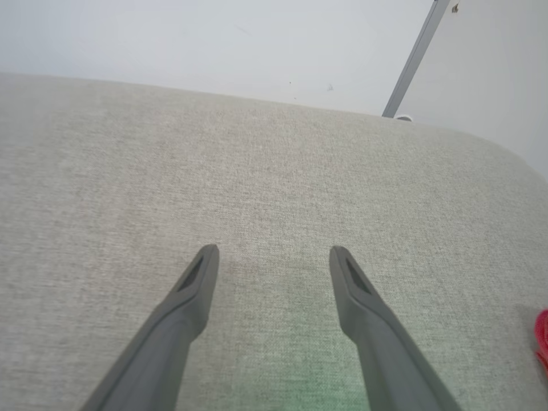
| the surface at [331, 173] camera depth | 217 mm |
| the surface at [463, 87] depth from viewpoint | 517 mm |
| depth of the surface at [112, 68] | 434 mm |
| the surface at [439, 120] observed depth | 562 mm |
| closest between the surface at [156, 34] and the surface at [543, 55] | the surface at [156, 34] |
